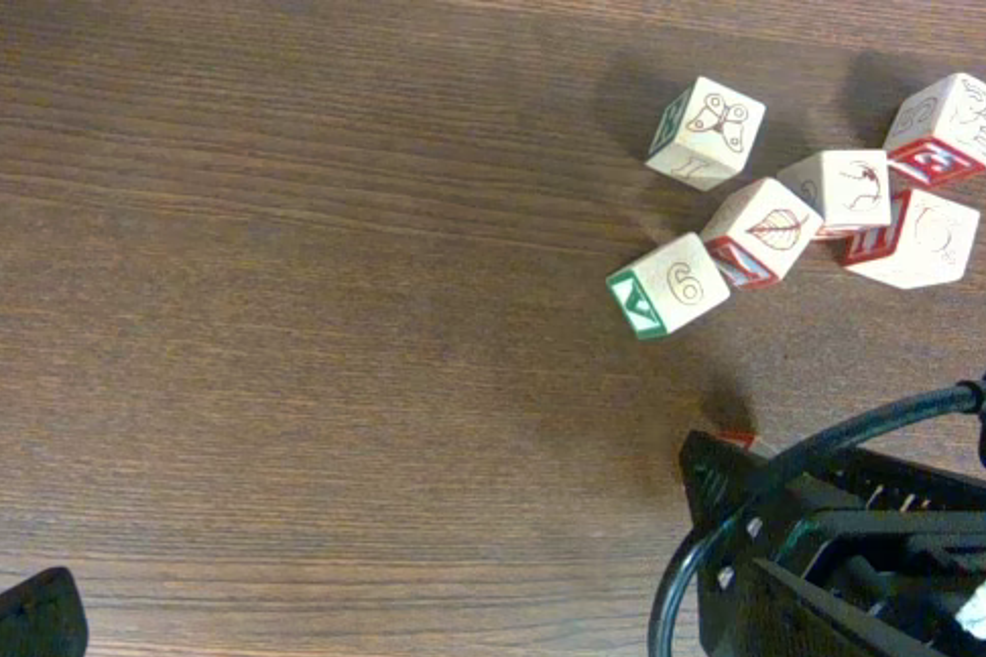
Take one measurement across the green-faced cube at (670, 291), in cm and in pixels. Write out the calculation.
Real size ≈ 3.0 cm
Opposite edges: (650, 255), (688, 322)
Size in the image = √((688 − 650)² + (322 − 255)²) = 77 px
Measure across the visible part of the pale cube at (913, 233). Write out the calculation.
Real size ≈ 3.9 cm
Opposite edges: (897, 284), (927, 194)
Size in the image = √((927 − 897)² + (284 − 194)²) = 95 px
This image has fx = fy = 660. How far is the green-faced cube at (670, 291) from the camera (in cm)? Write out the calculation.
Distance from the camera = focal length × real size ÷ size in the image = 660 × 3.0 ÷ 77 = 25.7 cm
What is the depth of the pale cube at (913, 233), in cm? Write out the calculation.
Distance from the camera = focal length × real size ÷ size in the image = 660 × 3.9 ÷ 95 = 27.1 cm
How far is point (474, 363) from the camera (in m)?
0.28
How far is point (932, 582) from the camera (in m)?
0.16
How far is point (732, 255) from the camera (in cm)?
26.8
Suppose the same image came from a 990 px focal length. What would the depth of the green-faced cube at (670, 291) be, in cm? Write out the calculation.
Distance from the camera = focal length × real size ÷ size in the image = 990 × 3.0 ÷ 77 = 38.6 cm
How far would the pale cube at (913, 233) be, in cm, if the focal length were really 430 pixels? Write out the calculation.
Distance from the camera = focal length × real size ÷ size in the image = 430 × 3.9 ÷ 95 = 17.7 cm
